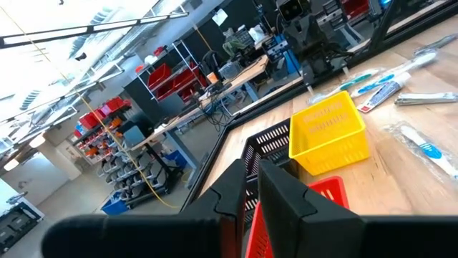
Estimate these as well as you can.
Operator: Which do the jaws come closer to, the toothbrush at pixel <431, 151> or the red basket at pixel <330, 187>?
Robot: the red basket
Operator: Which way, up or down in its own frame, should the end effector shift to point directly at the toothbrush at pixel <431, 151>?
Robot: down
